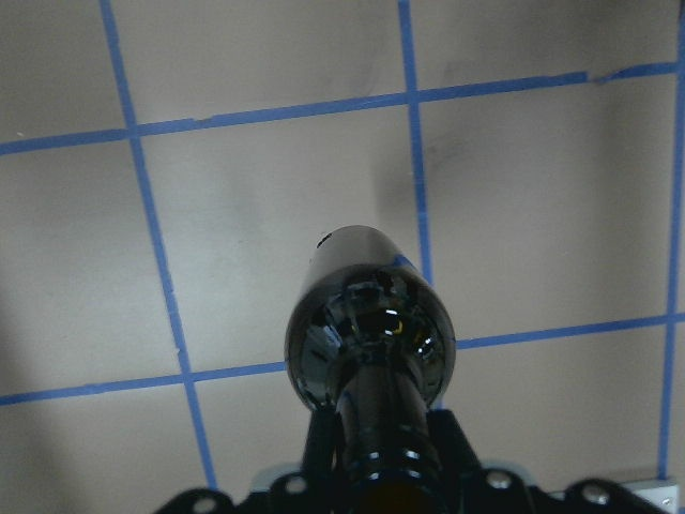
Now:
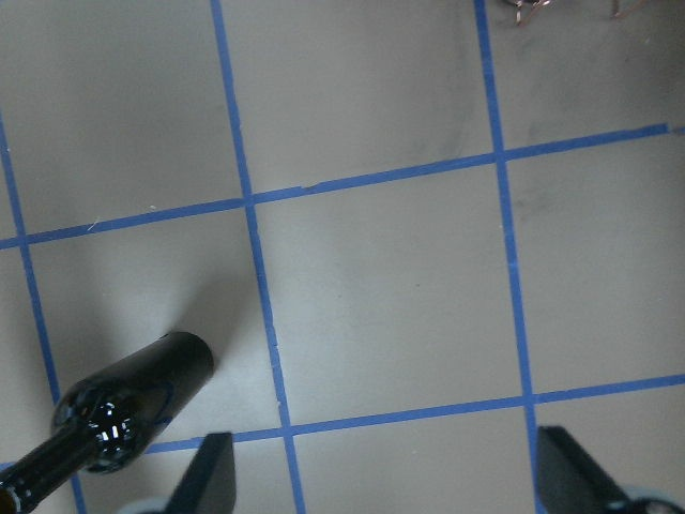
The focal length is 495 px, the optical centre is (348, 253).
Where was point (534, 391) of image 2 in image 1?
hidden
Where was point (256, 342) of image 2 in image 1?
[150, 287]
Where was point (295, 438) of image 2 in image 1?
[196, 385]
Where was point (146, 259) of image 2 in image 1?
[18, 195]
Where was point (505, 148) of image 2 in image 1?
[419, 88]
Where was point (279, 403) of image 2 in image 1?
[178, 350]
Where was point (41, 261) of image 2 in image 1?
out of view
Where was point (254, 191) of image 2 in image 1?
[138, 121]
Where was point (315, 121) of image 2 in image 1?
[209, 44]
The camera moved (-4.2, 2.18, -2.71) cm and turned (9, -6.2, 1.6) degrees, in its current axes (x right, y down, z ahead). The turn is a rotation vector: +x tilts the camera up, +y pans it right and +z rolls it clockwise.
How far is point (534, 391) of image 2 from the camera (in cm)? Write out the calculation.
Match in image 1: hidden, so can't triangulate
Depth ~ 48.6 cm
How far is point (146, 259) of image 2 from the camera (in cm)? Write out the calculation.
Match in image 1: (18, 195)
Lens distortion: small
Corrected for the turn = (18, 195) rotated by (-9, 6.2, -1.6) degrees = (91, 282)
Shift in x = 91 - 146 = -55 px
Pixels from centre = 91 - 348 = -257 px
Depth = (focal length * move right - pixels from centre * move ahead) / shift = (495 * (-4.2) - (-257) * (-2.71)) / (-55) = (-2079 - 696.47) / (-55) = -2775.47 / (-55) = 50.5 cm
